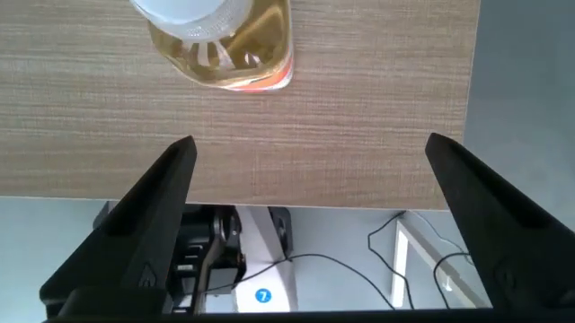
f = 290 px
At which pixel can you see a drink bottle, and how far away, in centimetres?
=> (225,40), 11 cm
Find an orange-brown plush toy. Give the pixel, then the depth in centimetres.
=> No orange-brown plush toy in view, so I can't say.
